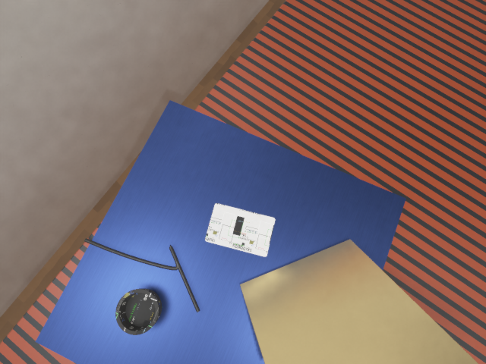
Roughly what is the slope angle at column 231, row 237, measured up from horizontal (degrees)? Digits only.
0
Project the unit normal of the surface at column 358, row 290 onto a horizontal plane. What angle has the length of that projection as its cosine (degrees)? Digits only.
37
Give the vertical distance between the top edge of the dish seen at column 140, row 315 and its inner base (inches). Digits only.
0.7
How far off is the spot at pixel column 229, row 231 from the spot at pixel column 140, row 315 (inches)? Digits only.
6.0
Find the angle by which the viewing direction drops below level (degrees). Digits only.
76
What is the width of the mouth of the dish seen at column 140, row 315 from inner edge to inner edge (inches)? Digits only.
1.7
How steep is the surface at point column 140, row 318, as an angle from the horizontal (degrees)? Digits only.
0
